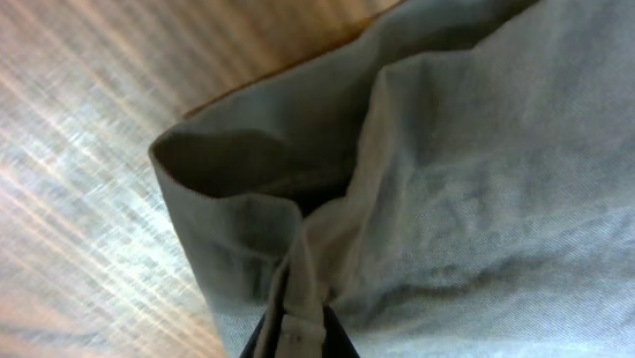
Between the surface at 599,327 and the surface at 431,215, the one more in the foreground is the surface at 431,215.
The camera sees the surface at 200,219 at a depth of 3.1 inches.
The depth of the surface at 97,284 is 3.6 inches.
